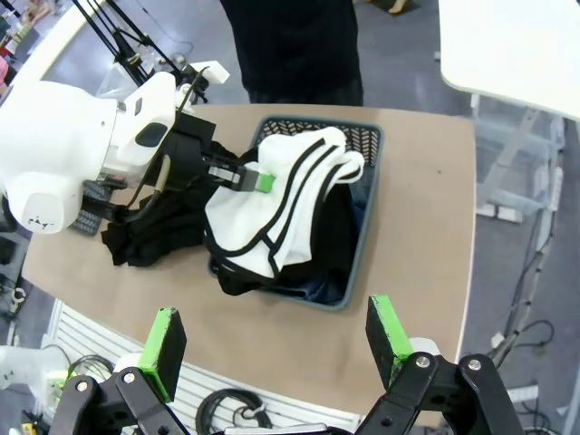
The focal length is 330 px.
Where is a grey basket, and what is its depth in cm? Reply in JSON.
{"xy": [363, 136], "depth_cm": 54.0}
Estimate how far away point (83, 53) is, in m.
2.910
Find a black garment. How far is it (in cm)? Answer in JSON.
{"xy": [294, 44], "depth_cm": 70.3}
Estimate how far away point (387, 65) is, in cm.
179.5
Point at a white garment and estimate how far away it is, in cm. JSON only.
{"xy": [309, 162], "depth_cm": 42.1}
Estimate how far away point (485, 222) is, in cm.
135.7
